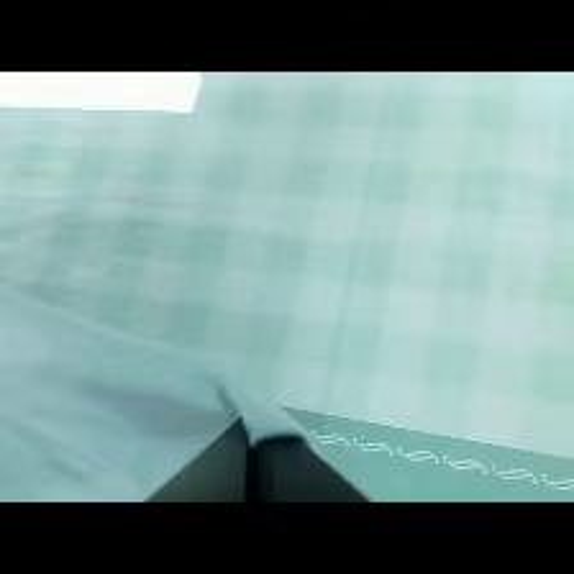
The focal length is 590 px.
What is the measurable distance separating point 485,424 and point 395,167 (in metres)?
0.24

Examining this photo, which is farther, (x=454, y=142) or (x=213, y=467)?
(x=454, y=142)

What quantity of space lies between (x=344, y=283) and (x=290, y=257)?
56 mm

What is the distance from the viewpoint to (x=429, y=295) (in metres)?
0.49

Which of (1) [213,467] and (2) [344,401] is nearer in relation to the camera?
(1) [213,467]

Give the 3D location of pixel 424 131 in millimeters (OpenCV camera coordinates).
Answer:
(158, -170, 533)

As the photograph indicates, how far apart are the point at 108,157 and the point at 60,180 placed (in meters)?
0.06

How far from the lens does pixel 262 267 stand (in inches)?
21.28

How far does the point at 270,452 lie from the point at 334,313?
35.3 cm

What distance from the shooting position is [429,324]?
48.4 centimetres

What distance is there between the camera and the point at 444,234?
19.78 inches

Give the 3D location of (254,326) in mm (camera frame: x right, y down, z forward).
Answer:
(5, 7, 526)

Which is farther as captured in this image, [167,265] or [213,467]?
[167,265]

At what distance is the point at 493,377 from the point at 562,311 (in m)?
0.07

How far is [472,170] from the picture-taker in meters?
0.51

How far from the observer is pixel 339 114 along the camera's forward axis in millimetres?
562

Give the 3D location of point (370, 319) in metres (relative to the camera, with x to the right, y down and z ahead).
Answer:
(0.103, 0.000, 0.498)

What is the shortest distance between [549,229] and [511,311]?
3.03 inches

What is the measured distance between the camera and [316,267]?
526 mm

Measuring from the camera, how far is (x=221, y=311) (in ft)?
1.77

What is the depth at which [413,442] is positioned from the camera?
0.47 metres
